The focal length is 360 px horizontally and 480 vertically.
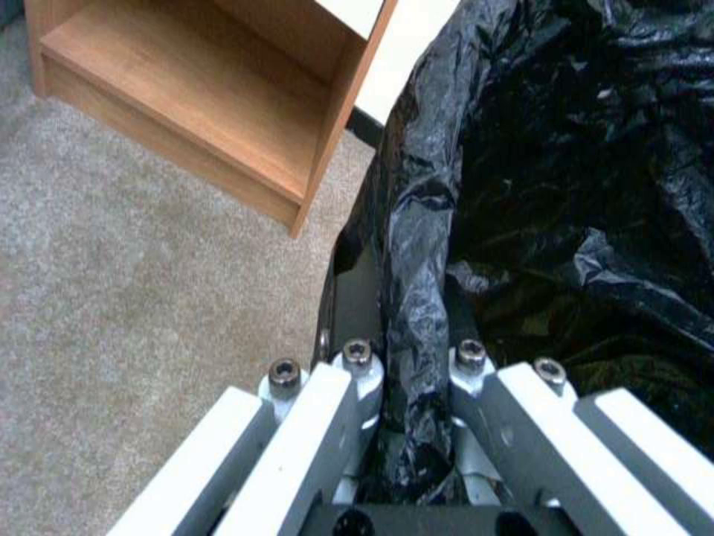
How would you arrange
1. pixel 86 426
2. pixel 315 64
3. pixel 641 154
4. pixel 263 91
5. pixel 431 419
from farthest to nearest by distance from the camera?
pixel 315 64 → pixel 263 91 → pixel 86 426 → pixel 641 154 → pixel 431 419

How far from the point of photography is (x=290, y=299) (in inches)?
21.47

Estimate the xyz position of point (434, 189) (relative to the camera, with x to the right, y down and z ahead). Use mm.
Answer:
(22, -16, 103)

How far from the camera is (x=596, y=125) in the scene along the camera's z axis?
17.9 cm

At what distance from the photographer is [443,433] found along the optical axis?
0.086 metres

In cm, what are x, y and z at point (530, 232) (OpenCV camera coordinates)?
(9.9, -1.4, 20.5)

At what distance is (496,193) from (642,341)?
105mm

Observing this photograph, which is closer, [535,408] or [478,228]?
[535,408]

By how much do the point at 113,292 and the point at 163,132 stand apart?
0.199m

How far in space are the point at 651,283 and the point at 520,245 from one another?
2.74 inches

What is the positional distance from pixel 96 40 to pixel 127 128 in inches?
3.65

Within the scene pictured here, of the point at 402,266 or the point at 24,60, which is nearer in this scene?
the point at 402,266

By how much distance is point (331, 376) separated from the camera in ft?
0.276

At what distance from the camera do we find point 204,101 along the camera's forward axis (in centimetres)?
55.4

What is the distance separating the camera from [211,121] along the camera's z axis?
541 mm

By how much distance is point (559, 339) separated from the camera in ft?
0.697

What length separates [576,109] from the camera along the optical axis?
0.574 feet

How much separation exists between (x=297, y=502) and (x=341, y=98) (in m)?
0.494

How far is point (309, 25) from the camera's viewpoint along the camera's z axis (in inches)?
27.62

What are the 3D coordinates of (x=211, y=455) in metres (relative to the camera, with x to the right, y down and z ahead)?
(-0.027, 0.027, 0.069)

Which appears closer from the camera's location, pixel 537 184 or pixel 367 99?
pixel 537 184

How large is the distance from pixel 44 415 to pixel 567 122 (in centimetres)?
46.2

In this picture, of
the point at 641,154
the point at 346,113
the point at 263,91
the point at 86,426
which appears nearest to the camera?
the point at 641,154
